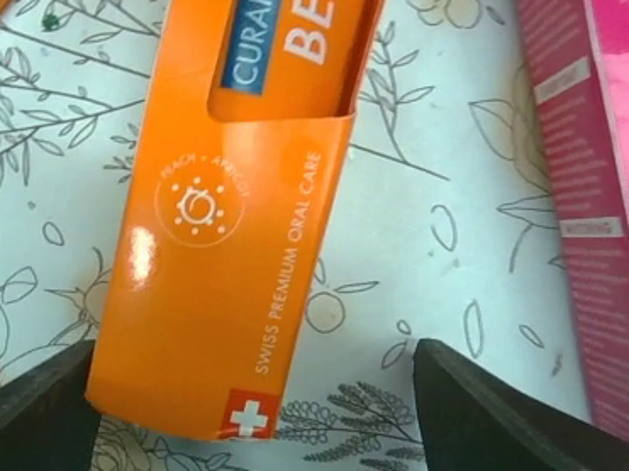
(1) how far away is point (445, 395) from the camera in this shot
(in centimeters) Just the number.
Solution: 12.7
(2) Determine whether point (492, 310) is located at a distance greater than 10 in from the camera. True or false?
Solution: False
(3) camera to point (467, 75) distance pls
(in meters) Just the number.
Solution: 0.157
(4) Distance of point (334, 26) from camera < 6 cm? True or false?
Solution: False
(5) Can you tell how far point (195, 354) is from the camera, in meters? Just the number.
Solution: 0.114
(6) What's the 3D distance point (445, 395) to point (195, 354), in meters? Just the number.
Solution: 0.048
